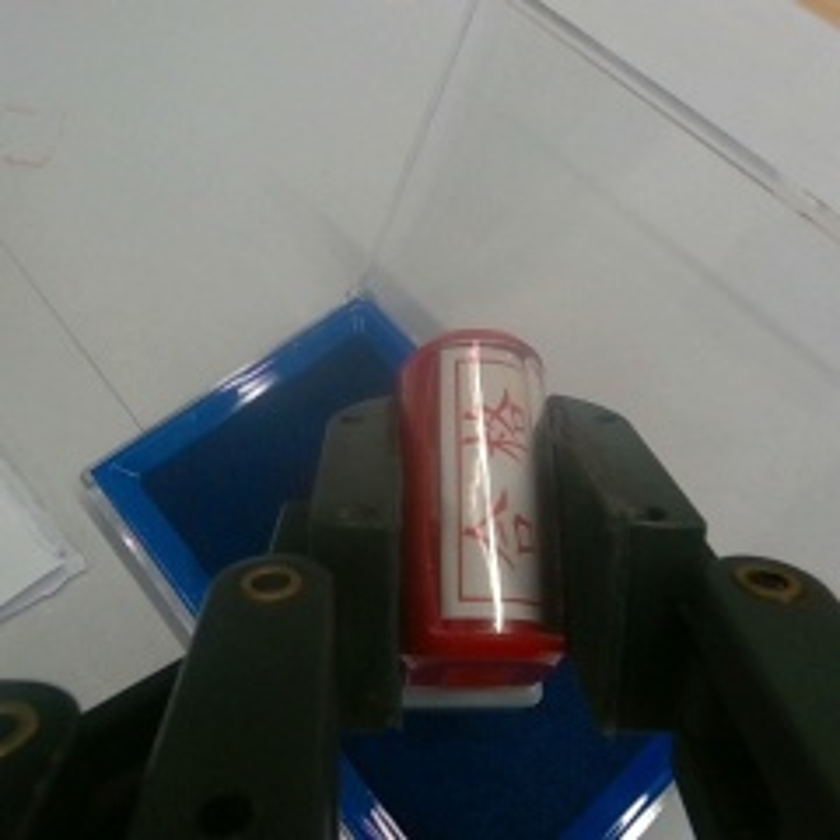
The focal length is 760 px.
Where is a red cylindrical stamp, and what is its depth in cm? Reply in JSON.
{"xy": [481, 638], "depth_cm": 8.4}
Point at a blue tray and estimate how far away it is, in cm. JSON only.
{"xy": [474, 775], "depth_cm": 15.1}
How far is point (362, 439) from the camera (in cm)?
9.5
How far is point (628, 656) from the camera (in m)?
0.07
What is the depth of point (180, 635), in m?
0.17
